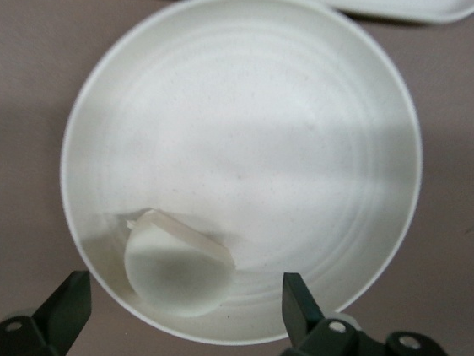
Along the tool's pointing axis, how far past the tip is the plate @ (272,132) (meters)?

0.039

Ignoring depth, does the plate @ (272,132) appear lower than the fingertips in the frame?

Nope

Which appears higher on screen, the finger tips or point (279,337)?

The finger tips

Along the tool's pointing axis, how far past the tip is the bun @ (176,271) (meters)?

0.025

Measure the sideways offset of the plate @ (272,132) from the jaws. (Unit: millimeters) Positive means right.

49

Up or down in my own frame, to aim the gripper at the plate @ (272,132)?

up

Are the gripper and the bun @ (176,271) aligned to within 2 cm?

Yep

